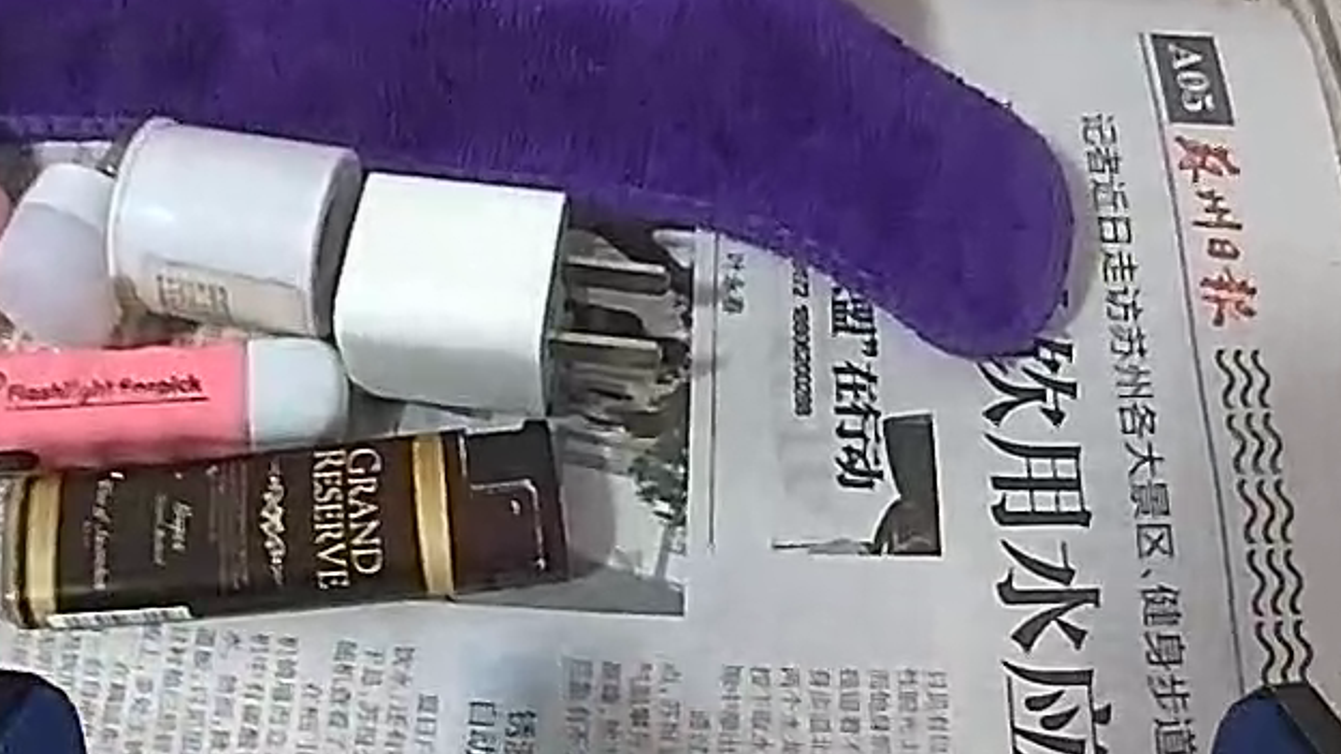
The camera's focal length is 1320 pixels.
To find the white plug adapter in the image after spotting the white bottle located at column 224, row 222, should I look right or left?
Right
In the image, which direction should the white bottle located at column 224, row 222 be nudged to increase its distance from the white plug adapter, left or right?
Left
If the photo were read like a map with north at the top, which of the dark bottle located at column 289, row 535 or the white plug adapter would be further south?
The dark bottle
Suppose the left side of the image were blacked out. Would the dark bottle located at column 289, row 535 be hidden?
Yes
When handing tools across in bottom-to-top image order, which of the white bottle located at column 224, row 222 or the dark bottle located at column 289, row 535 passes over first?
The dark bottle
